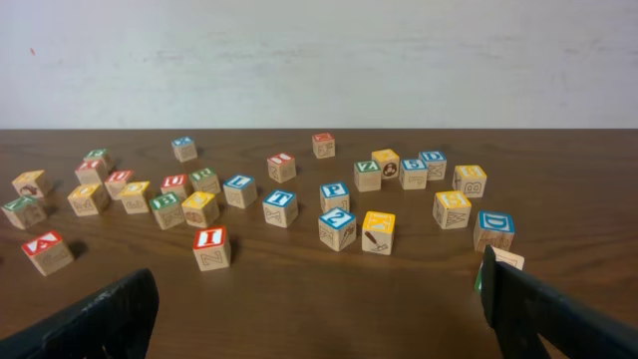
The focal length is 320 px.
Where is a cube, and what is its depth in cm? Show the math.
Position in the image: (337, 222)
Endpoints: (336, 207), (336, 250)
Span in the image = 250 − 207 = 43 px
Real span ≈ 4.5 cm
Depth = focal length × real span / span in the image = 320 × 4.5 / 43 = 33.5 cm
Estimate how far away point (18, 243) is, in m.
0.385
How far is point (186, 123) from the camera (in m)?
0.669
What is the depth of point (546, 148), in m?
0.513
